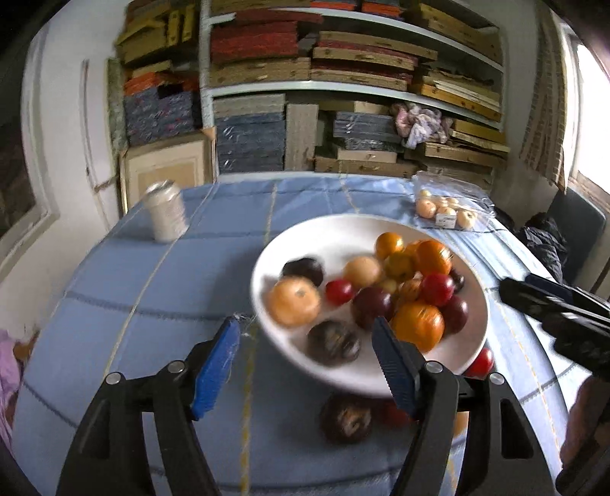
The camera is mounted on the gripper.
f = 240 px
Is the surface at [167, 129] nearer the camera than the surface at [223, 69], or is it the reverse? Return JSON. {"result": "surface at [223, 69]"}
Looking at this photo, what's the depth of the surface at [149, 210]? I need it in millimeters. Return JSON. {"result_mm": 302}
Is the surface at [381, 430] nearer to the camera than the surface at [461, 264], or the other way round? Return JSON. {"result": "surface at [381, 430]"}
Depth estimate for the surface at [483, 146], please. I need it in millimeters. Return JSON. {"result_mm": 1010}
What's the depth of the surface at [445, 127] in this frame? I need it in millimeters. Return JSON. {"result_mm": 1033}
What's the spatial distance between the surface at [223, 69] and the surface at [445, 127]? I need it in millimeters. Return JSON. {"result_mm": 1267}
